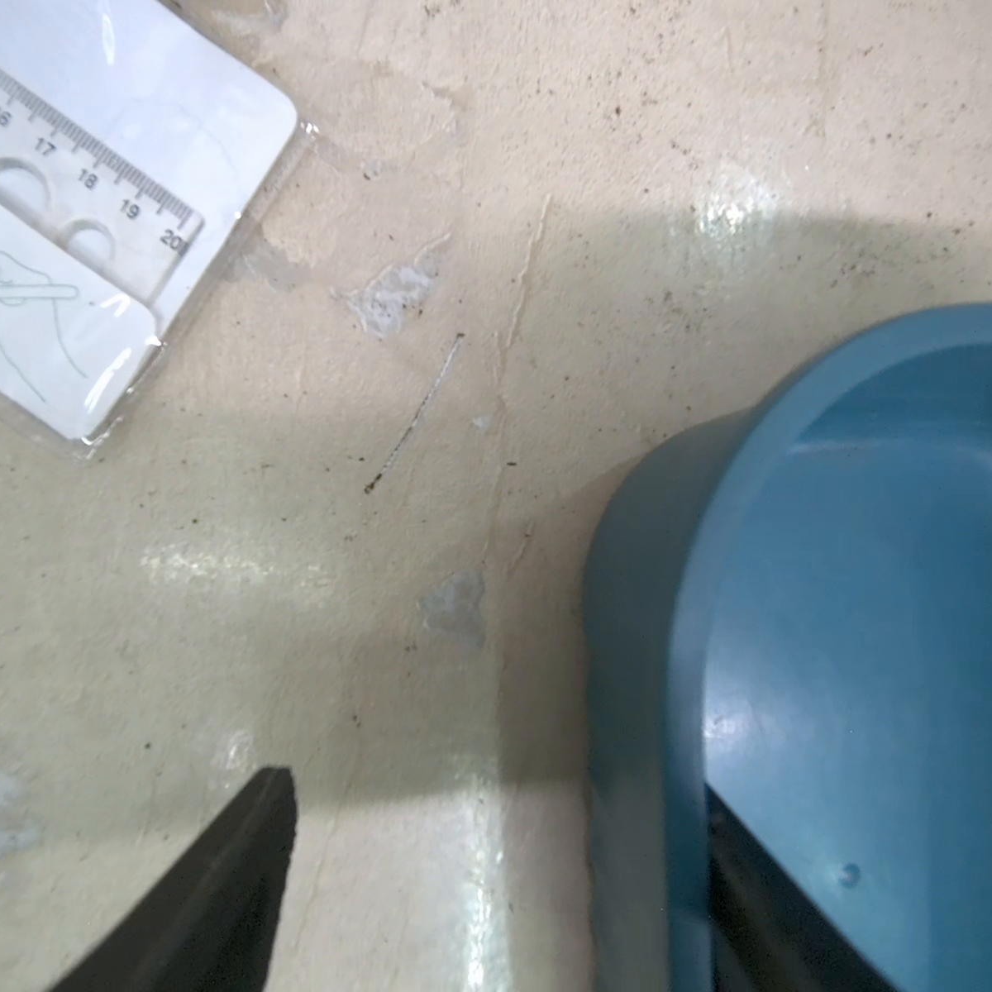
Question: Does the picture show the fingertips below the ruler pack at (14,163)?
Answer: Yes.

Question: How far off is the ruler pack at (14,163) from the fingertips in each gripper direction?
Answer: 3.6 inches left, 3.6 inches up and 2.4 inches forward.

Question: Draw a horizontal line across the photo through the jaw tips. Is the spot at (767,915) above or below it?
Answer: Below.

